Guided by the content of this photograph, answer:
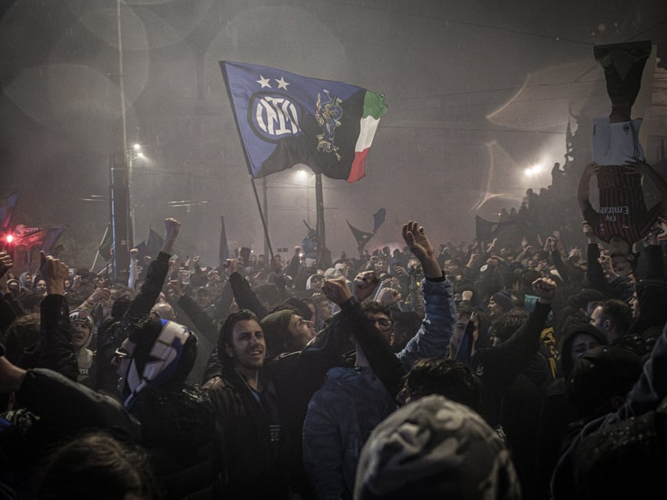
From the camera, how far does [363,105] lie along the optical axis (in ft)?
37.1

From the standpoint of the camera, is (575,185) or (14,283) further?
(575,185)

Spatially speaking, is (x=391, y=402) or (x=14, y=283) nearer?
(x=391, y=402)

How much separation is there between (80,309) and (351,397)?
149 inches

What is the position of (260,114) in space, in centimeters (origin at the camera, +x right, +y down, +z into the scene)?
(-129, -241, 909)

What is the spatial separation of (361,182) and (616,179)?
182ft

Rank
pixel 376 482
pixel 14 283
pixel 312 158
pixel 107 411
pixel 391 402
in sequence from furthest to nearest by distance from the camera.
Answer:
pixel 312 158
pixel 14 283
pixel 391 402
pixel 107 411
pixel 376 482

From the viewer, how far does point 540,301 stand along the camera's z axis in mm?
3934

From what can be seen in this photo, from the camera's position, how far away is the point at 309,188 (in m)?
58.2

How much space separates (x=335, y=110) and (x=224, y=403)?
837 cm

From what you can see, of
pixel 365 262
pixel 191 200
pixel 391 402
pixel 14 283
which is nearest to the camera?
pixel 391 402

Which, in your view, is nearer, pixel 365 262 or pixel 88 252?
pixel 365 262

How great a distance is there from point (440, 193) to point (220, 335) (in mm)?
59975

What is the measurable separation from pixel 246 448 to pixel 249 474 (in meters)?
0.16

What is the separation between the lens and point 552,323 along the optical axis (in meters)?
5.68

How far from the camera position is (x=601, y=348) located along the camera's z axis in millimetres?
2695

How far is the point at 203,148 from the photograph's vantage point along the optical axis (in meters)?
57.9

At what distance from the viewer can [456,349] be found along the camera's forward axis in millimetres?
3882

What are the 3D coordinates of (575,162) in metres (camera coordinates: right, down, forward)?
(17.01, -6.15, 36.47)

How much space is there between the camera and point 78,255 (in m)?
36.8

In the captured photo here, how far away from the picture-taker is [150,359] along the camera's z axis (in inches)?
111

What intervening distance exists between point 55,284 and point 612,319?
450 cm

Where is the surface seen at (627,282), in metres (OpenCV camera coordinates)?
(3.76, 0.42, 6.65)
